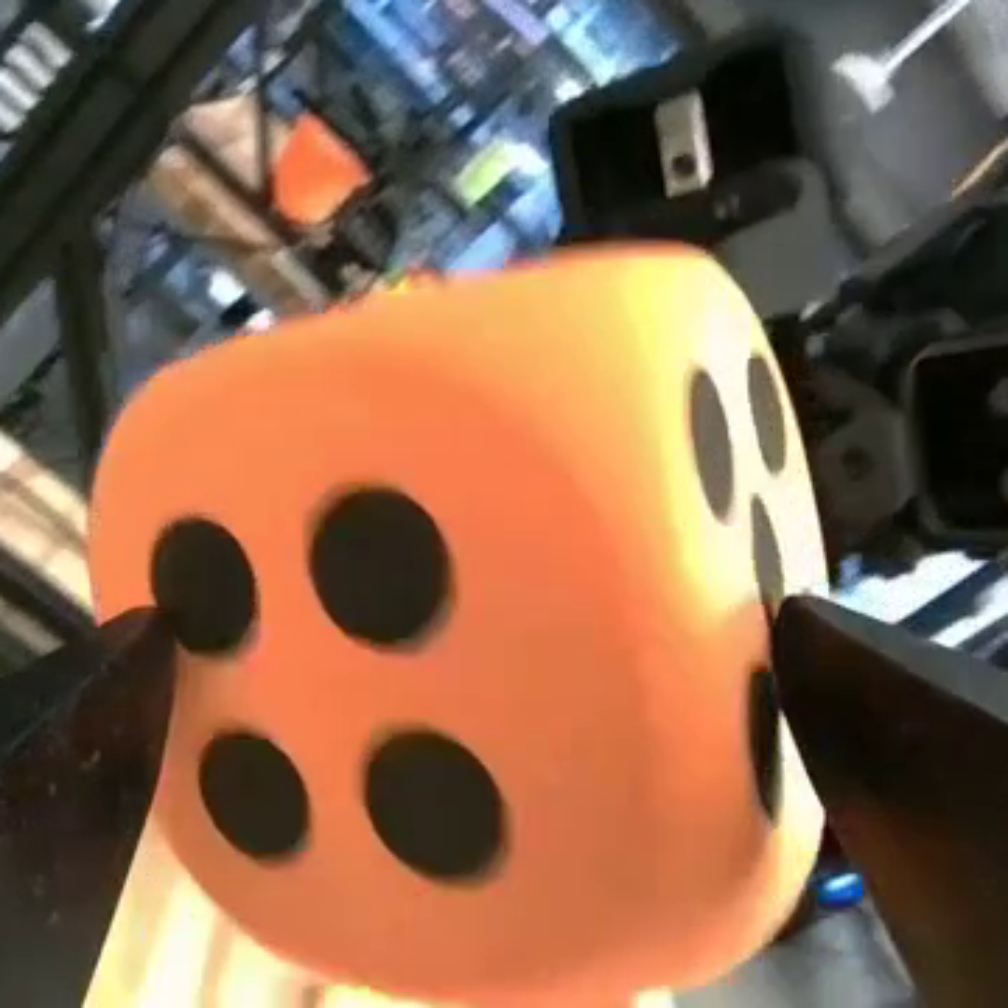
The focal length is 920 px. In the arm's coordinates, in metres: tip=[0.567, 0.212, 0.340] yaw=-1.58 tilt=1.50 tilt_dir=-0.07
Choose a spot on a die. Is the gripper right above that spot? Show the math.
Die: pixel (457, 617)
Going straight down, the gripper lands at: (446, 699)
Error right in the image ~ -0.007 m
Error up in the image ~ -0.001 m
Image right, in the arm's axes = (cos(yaw), sin(yaw)) = (cos(-1.58), sin(-1.58)) = (-0.009, -1.000)
Image up, in the arm's axes = (-sin(yaw), cos(yaw)) = (1.000, -0.009)
Move = error right * image right + error up * image up = -0.007 * (-0.009, -1.000) + (-0.001) * (1.000, -0.009) = (-0.001, 0.007) m
Target = tip + move = (0.567, 0.212) + (-0.001, 0.007) = (0.566, 0.219) m
Length of the move = sqrt((-0.001)**2 + 0.007**2) = 0.007 m
Lined up (within 0.02 m)? 0.007 < 0.02, so yes
